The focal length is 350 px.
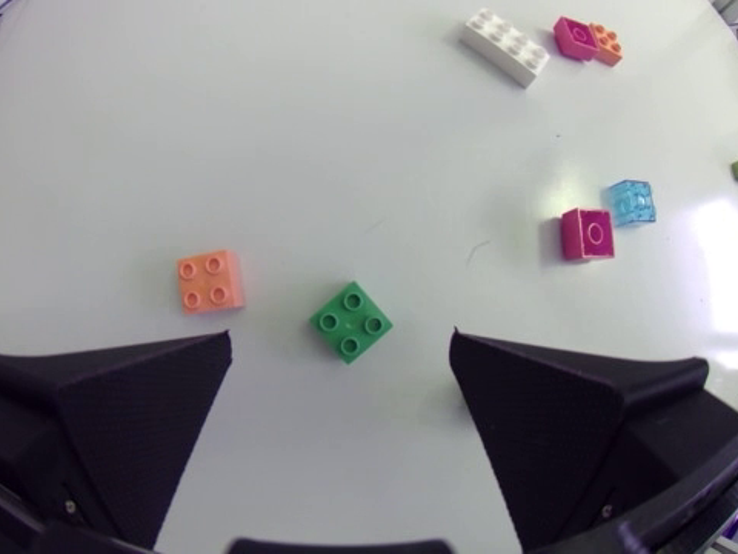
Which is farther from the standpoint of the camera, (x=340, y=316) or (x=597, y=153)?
(x=597, y=153)

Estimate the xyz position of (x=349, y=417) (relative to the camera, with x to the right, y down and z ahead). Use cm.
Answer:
(-1.0, 8.2, 19.3)

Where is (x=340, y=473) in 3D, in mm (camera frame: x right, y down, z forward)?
(-15, 120, 190)

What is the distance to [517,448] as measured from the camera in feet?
0.249

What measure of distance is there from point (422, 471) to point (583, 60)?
34.5 centimetres

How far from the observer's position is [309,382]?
19.2 centimetres

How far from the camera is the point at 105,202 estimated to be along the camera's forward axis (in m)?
0.188

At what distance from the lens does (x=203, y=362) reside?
0.091 meters

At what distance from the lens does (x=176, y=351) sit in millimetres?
76

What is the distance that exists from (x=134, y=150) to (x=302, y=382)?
19.3 centimetres

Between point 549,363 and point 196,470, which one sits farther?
point 196,470

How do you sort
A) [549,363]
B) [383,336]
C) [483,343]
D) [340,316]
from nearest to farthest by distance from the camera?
1. [549,363]
2. [483,343]
3. [340,316]
4. [383,336]

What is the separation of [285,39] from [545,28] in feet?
0.734

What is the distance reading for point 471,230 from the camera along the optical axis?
0.203 m

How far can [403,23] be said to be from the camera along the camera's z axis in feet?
0.688

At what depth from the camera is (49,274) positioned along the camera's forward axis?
0.181 meters

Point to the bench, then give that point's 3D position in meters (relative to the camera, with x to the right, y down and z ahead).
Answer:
[325, 154], at (-0.026, -0.073, 0.200)

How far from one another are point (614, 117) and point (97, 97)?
431 millimetres
